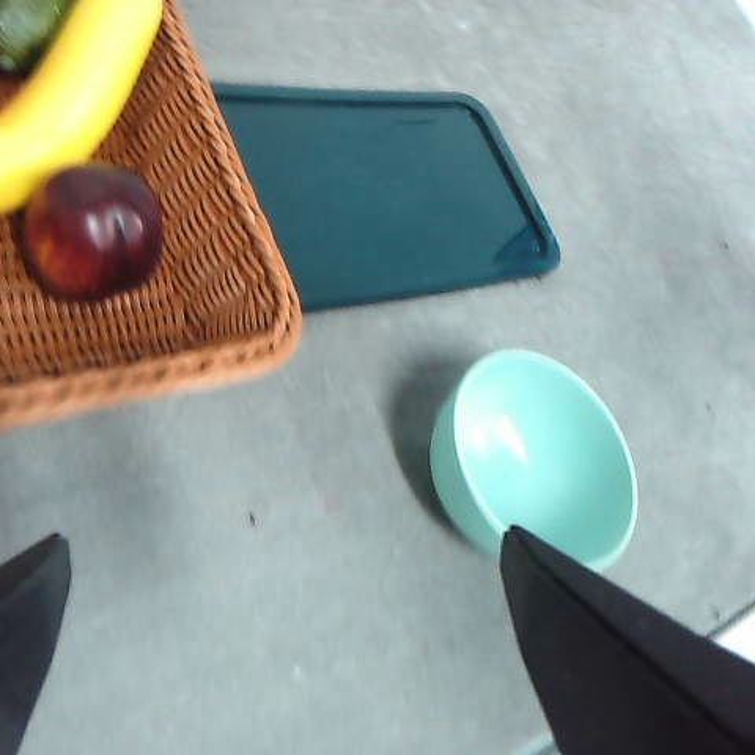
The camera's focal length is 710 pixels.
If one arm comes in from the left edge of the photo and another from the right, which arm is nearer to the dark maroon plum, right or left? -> left
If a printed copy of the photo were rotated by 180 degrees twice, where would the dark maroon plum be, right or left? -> left
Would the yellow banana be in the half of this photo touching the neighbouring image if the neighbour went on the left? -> yes
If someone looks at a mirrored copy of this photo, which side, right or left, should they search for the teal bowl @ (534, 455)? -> left
